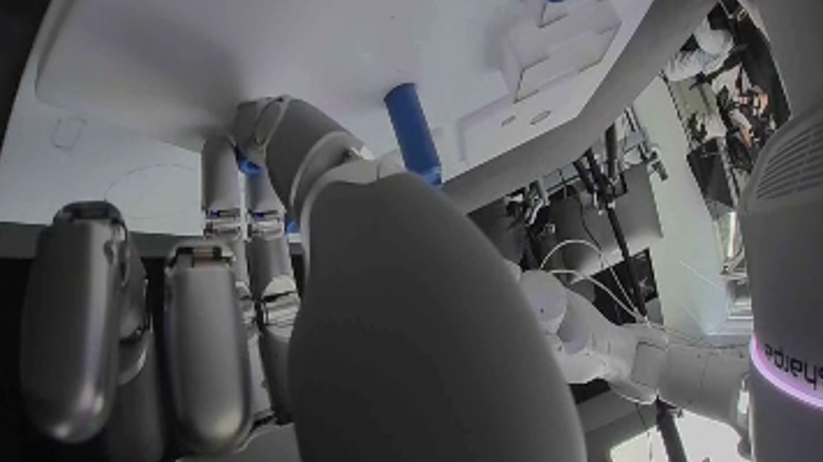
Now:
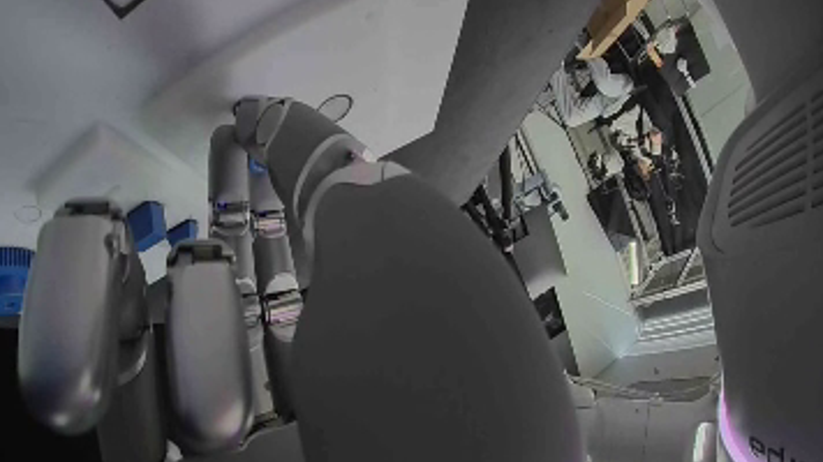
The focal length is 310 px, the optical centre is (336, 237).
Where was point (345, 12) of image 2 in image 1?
[565, 81]
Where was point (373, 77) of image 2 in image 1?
[560, 100]
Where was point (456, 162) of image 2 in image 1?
[580, 132]
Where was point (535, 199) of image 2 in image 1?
[635, 157]
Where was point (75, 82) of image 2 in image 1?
[453, 106]
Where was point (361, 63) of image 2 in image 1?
[560, 96]
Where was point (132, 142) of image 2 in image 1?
[452, 132]
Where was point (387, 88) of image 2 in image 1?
[563, 103]
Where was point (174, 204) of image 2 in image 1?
[442, 164]
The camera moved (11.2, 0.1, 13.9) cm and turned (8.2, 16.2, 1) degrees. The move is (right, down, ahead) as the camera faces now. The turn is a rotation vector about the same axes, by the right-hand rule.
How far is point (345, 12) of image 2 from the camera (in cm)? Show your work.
In image 1: (565, 81)
Lens distortion: too large to triangulate
Depth ≈ 10.9 cm
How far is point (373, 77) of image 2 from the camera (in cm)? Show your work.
In image 1: (560, 100)
Lens distortion: too large to triangulate
Depth ≈ 15.6 cm
